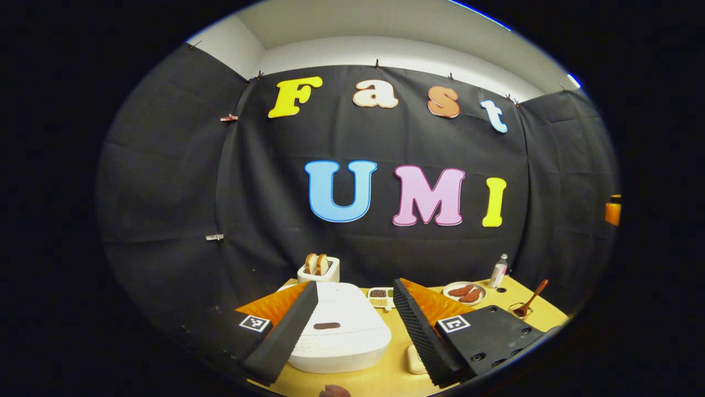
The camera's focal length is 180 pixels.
The distance from the camera to the point at (419,239) is 75.3 cm.
The segment joining the point at (210,181) and the point at (443,285) has a length of 133.5 cm.
A string stretched from the point at (419,239) to the point at (240,294) would measure 105.2 cm.
Measured in 3D, the distance from the point at (331,255) to the point at (436,82) is 126.2 cm.
The camera is separated from the point at (436,82) by 73.0 cm.
